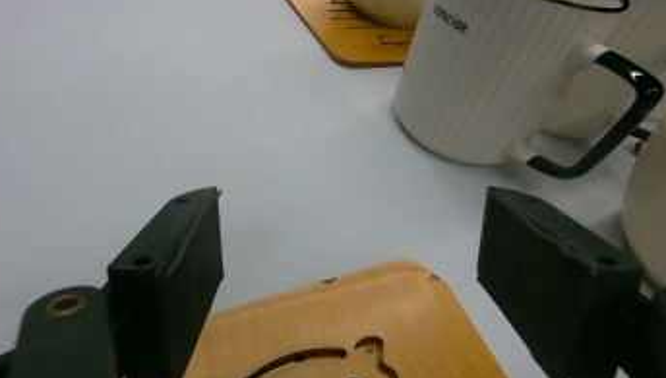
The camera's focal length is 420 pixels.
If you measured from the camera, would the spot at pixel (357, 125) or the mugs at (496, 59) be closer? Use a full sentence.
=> The nearer to the camera, of the spot at pixel (357, 125) and the mugs at (496, 59), is the mugs at (496, 59).
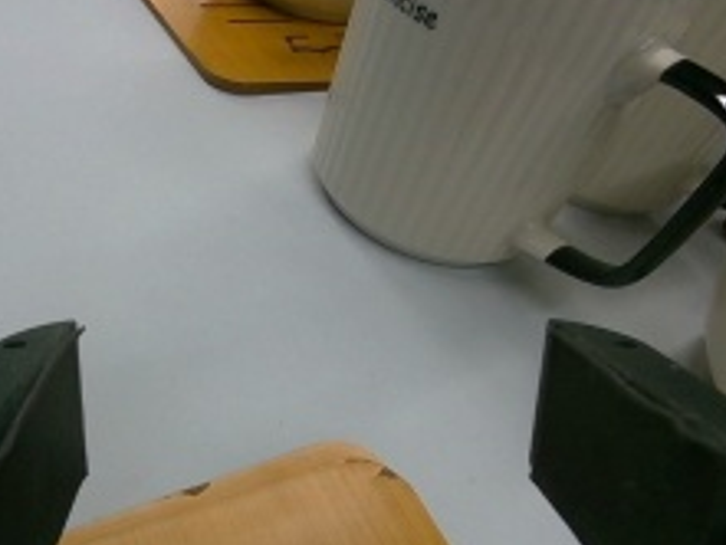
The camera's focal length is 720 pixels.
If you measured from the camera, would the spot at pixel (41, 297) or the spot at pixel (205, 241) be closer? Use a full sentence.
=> The nearer to the camera, of the spot at pixel (41, 297) and the spot at pixel (205, 241), is the spot at pixel (41, 297).
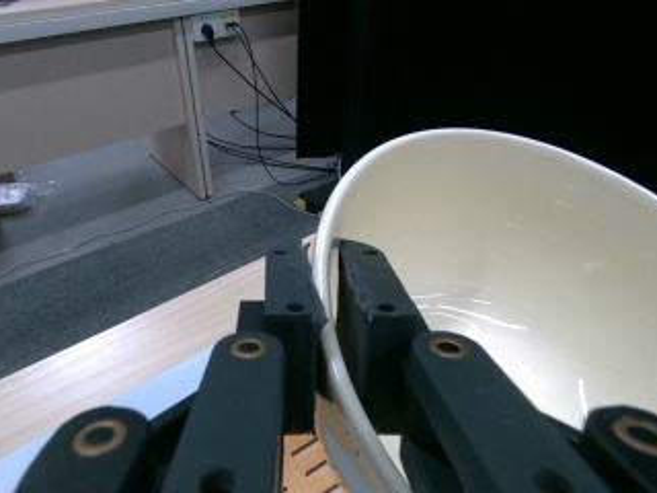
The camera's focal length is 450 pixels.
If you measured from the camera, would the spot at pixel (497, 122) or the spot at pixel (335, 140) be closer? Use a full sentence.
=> The nearer to the camera, of the spot at pixel (497, 122) and the spot at pixel (335, 140), is the spot at pixel (497, 122).
